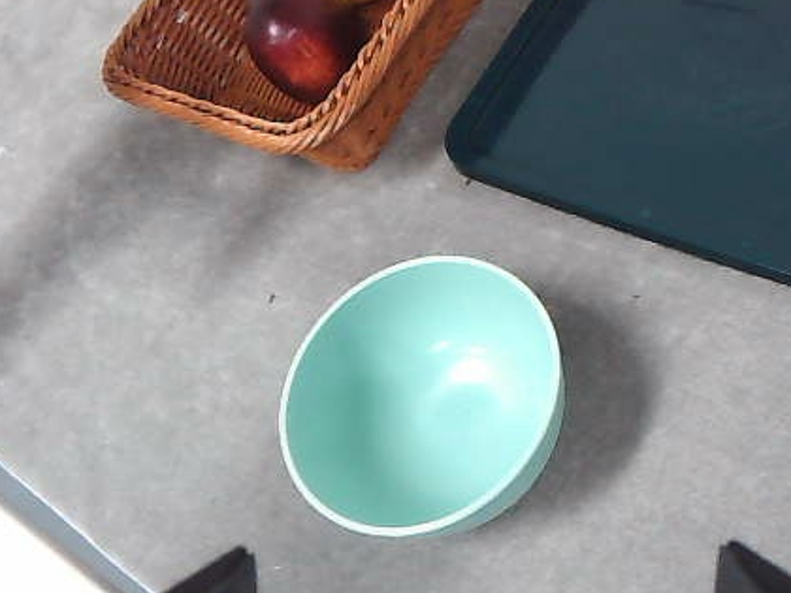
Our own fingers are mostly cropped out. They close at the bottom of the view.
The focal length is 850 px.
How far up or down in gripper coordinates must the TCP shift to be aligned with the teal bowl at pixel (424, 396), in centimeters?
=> Down 7.9 cm.
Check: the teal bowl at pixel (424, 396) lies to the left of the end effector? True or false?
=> True.
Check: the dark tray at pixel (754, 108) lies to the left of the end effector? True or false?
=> False.
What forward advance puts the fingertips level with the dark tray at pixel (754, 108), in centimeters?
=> 30.7 cm.
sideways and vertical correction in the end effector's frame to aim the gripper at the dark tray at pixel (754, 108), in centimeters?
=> Right 12.4 cm, up 4.2 cm.
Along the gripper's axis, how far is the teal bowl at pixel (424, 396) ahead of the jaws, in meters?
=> 0.249 m.
